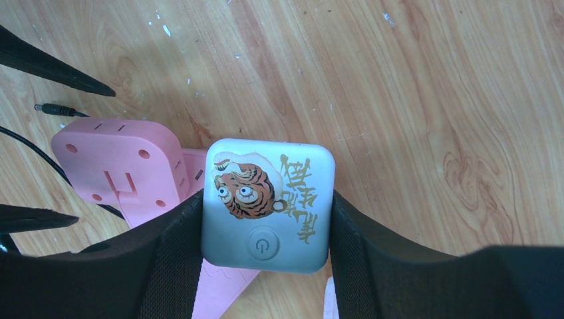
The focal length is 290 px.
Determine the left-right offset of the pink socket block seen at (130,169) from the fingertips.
left 7.3 centimeters

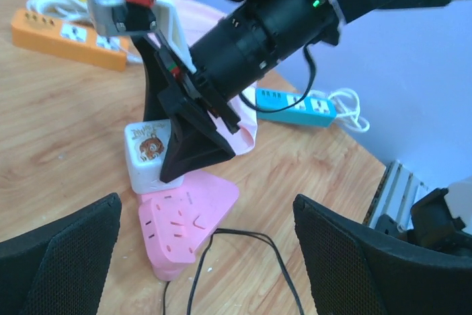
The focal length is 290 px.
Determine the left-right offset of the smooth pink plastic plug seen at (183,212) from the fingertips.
left 2.5 centimeters

